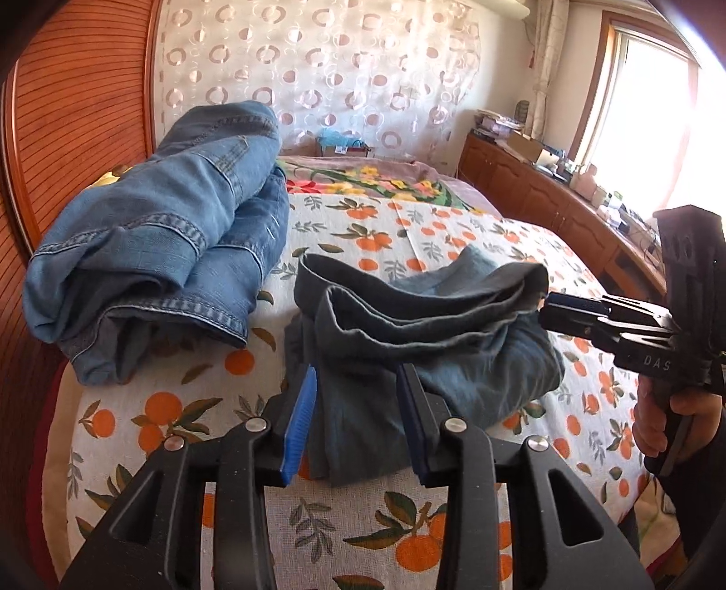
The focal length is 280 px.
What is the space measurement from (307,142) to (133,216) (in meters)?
1.903

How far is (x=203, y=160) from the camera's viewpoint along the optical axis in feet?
0.512

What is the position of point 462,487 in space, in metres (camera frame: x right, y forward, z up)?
(0.024, 0.051, -0.041)

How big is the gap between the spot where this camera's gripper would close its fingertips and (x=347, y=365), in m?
0.022

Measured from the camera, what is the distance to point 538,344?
175 mm

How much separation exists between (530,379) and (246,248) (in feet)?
0.701

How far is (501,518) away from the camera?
11.7 cm

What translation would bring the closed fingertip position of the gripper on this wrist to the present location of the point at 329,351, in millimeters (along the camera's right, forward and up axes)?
(-15, 21, 10)

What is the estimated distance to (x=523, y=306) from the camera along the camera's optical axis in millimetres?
169

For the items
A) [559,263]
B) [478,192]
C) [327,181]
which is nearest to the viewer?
[559,263]

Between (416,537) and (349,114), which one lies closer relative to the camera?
(416,537)

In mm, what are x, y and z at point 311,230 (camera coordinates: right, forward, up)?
(-49, 291, 81)

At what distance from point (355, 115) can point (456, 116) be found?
2.497 feet

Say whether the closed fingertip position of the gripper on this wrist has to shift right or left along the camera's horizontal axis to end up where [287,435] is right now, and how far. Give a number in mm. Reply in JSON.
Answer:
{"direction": "left", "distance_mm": 19}

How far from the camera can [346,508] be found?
120 mm

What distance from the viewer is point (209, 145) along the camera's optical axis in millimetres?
169

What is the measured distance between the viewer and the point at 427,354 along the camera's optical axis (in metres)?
0.153

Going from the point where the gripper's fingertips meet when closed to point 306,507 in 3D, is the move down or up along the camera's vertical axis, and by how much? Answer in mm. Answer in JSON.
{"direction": "down", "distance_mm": 70}

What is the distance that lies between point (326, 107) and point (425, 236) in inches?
68.60

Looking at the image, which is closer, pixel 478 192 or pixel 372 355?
pixel 372 355

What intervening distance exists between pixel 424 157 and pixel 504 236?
1822 mm

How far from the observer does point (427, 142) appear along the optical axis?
1.789 m

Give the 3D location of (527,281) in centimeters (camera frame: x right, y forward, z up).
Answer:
(12.3, 17.6, 1.8)

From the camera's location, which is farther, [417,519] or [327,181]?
[327,181]

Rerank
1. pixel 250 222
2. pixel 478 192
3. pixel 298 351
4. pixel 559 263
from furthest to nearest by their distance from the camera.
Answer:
pixel 478 192
pixel 559 263
pixel 250 222
pixel 298 351

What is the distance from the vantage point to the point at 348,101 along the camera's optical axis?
4.972 ft

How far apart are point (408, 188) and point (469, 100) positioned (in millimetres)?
1301
